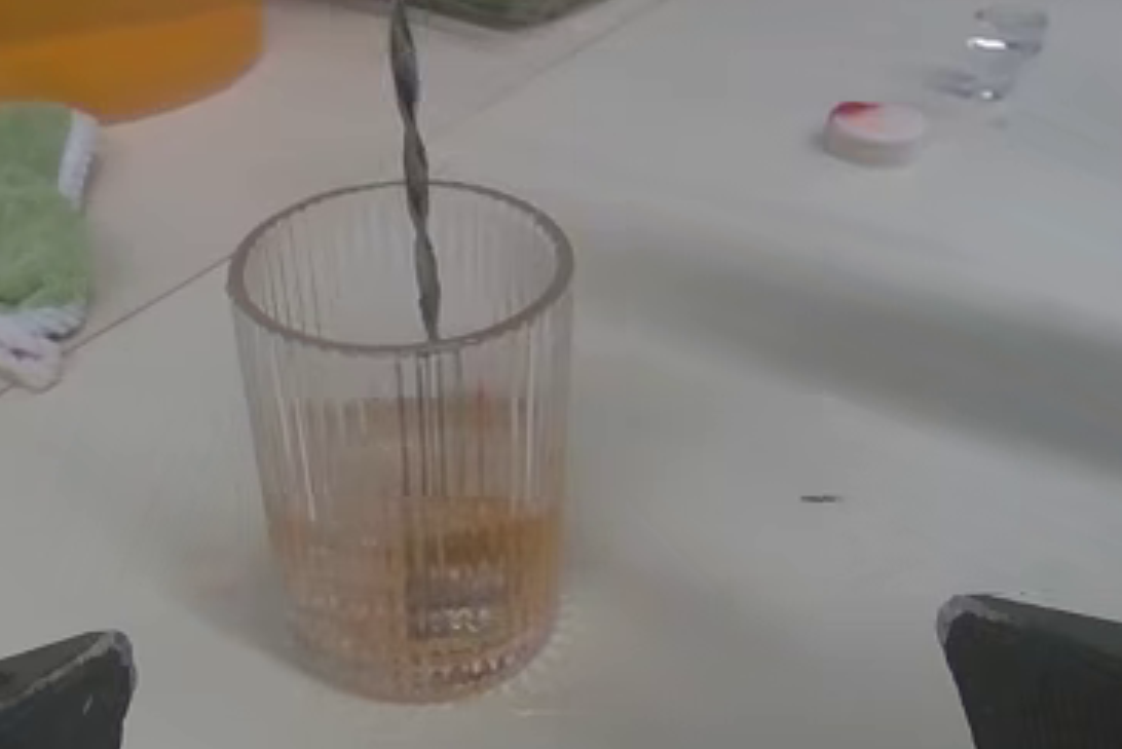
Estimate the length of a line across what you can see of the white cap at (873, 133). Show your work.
True size ~ 3.4 cm
Edges: (828, 129), (923, 138)
Apparent size = sqrt((923 - 828)**2 + (138 - 129)**2) = 95 px
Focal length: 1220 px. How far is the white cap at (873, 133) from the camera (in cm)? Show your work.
Depth = focal length * true size / apparent size = 1220 * 3.4 / 95 = 43.7 cm
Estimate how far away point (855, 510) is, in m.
0.312
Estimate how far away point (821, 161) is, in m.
0.457
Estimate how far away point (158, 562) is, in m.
0.315
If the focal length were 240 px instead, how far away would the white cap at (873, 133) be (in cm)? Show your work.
Depth = focal length * true size / apparent size = 240 * 3.4 / 95 = 8.6 cm
